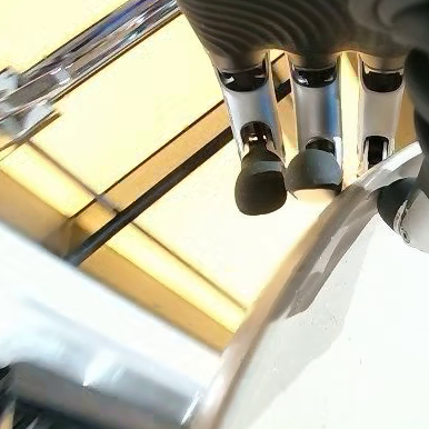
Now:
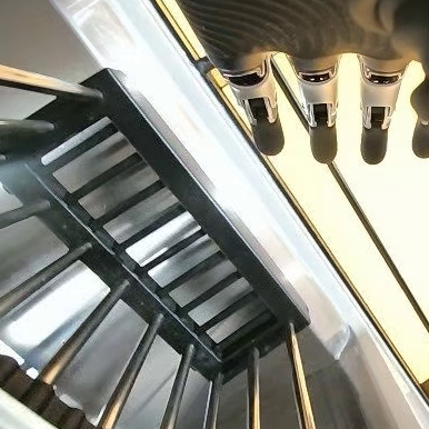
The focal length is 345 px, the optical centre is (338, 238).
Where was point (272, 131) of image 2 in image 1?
moved
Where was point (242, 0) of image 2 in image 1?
on the gripper
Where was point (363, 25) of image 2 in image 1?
on the gripper
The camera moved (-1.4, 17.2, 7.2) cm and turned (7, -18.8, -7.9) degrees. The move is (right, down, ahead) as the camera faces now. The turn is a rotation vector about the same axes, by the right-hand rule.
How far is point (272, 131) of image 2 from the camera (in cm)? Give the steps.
Match in image 1: it moved, so can't triangulate
Depth by eye: about 15.8 cm
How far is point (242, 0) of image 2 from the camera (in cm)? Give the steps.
Match in image 1: it moves with the camera, so can't triangulate
Depth by eye: about 7.1 cm
